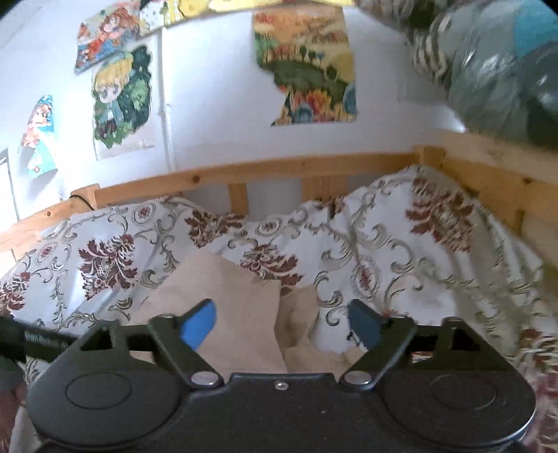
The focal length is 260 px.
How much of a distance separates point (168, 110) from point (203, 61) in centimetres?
17.5

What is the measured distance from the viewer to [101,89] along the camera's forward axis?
0.601m

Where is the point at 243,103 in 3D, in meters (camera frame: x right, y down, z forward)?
(-0.105, -0.374, 0.636)

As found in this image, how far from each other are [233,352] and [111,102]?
2.784 ft

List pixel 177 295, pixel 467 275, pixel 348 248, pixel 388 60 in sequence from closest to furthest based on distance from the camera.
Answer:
pixel 177 295
pixel 467 275
pixel 348 248
pixel 388 60

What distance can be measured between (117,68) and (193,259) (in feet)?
2.451

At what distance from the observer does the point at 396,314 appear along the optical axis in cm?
31.7

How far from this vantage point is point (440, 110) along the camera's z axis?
59.8cm

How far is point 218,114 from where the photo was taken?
64.7 cm

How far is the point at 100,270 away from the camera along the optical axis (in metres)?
0.454

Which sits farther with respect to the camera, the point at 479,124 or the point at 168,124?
the point at 168,124

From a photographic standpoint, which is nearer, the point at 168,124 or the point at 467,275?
the point at 467,275

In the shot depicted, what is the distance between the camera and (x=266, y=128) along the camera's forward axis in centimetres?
65.9

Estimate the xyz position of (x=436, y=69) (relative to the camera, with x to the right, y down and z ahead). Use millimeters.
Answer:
(306, -340, 366)

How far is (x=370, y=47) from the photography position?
0.550m

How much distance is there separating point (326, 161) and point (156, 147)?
19.70 inches

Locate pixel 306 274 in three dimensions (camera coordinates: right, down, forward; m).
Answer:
(0.041, 0.058, 0.441)

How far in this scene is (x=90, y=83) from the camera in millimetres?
589

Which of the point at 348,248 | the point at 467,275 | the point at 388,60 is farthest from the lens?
the point at 388,60

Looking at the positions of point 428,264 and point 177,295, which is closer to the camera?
point 177,295

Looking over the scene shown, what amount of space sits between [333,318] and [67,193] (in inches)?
40.12

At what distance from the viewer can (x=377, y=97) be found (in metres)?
0.609

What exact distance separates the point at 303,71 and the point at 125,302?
695mm
